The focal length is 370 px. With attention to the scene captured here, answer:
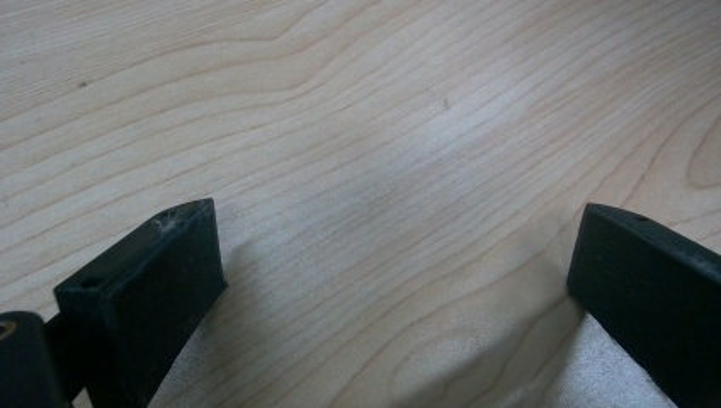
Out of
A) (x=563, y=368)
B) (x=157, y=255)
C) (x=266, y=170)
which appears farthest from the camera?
(x=266, y=170)

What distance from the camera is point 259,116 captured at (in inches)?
4.69

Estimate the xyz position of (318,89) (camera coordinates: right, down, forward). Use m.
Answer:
(-0.014, -0.039, 0.124)

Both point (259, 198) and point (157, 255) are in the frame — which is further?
point (259, 198)

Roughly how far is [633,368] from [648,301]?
1.28 inches

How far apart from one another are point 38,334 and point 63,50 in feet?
0.41

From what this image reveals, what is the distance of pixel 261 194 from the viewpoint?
4.22 inches

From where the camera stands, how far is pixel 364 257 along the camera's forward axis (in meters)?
0.10

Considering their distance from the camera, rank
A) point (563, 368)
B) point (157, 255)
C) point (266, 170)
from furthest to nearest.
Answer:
1. point (266, 170)
2. point (563, 368)
3. point (157, 255)

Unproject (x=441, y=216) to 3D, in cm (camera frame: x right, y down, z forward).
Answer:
(2.3, 0.3, 10.4)

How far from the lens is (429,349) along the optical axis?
89 mm

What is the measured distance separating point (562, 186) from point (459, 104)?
0.04m

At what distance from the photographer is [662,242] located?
0.07 metres

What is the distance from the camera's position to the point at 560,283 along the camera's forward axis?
0.10m

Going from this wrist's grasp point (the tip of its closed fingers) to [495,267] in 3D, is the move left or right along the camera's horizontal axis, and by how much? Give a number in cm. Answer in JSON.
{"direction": "right", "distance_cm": 2.6}

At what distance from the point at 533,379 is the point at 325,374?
49mm

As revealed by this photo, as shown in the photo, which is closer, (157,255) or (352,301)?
(157,255)

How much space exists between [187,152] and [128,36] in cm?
6.0

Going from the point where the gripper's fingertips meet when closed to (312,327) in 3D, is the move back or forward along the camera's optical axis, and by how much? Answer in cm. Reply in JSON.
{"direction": "back", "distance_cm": 2.2}

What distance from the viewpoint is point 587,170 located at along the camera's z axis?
11.1cm

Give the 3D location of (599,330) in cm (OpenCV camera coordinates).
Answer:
(6.0, 3.2, 9.1)

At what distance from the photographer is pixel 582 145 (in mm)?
115

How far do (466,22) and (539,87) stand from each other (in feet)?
0.12

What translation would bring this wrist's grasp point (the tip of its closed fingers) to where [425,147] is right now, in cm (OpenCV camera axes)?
(1.1, -2.5, 0.1)

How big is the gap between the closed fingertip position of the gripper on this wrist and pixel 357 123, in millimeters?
35

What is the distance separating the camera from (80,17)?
138 millimetres
